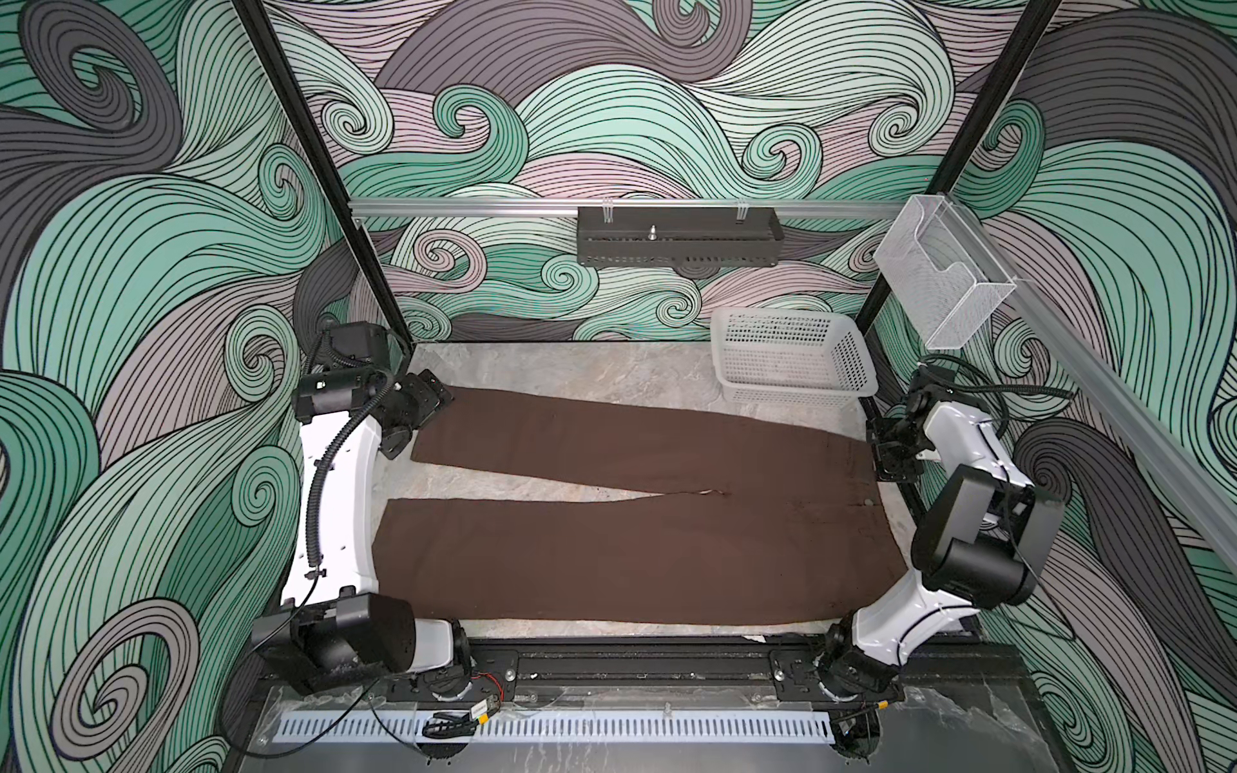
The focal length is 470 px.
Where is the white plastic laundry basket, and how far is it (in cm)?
(761, 358), 121.6 cm
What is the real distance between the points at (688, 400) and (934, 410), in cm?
54.9
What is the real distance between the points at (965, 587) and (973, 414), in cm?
24.2
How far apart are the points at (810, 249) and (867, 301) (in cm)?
23.4
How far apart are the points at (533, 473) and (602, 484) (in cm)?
14.8
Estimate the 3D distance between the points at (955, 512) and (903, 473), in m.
0.35
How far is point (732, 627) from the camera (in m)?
0.80
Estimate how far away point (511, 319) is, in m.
1.24
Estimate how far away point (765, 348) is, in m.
1.23
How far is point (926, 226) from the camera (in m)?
0.97
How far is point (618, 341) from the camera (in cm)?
126.9
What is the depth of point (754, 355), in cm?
121.8
